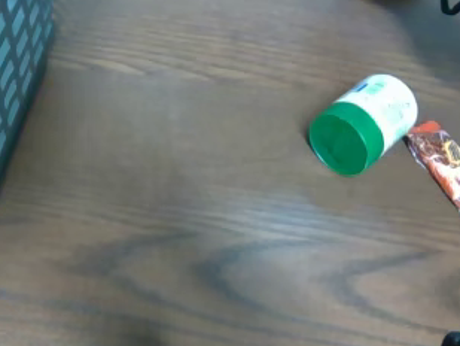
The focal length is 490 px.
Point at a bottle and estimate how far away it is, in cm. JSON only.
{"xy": [369, 118], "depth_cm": 42.1}
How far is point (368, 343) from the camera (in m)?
0.389
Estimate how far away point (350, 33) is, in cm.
57.6
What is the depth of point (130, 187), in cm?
44.3
